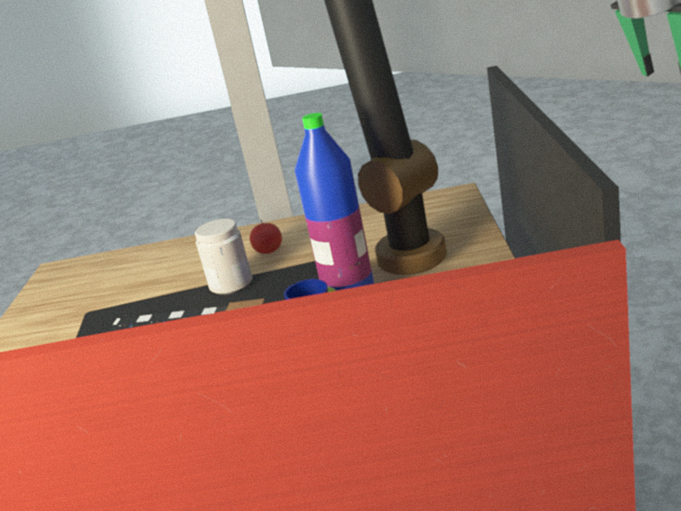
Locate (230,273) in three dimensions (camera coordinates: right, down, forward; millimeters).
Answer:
(-194, 32, 1375)

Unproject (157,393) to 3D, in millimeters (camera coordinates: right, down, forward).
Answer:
(-186, 140, 792)

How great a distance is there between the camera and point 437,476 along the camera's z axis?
2.778ft

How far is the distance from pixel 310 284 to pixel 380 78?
34.4 centimetres

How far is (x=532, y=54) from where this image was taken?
15.807 ft

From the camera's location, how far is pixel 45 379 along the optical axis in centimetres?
78.1

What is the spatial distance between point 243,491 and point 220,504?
3.1cm

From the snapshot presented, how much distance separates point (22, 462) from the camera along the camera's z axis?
2.706 feet

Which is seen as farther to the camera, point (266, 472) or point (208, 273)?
point (208, 273)

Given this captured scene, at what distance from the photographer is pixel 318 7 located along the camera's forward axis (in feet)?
19.788

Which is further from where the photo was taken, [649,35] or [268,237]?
[649,35]

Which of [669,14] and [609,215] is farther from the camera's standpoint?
[609,215]

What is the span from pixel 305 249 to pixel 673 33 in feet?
2.625

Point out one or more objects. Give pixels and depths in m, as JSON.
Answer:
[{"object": "jar", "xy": [223, 256], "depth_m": 1.360}]

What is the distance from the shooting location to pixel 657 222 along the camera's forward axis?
2.814 m

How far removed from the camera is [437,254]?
132.9 centimetres

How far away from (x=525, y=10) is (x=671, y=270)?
2694mm

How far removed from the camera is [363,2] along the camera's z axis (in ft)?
3.915
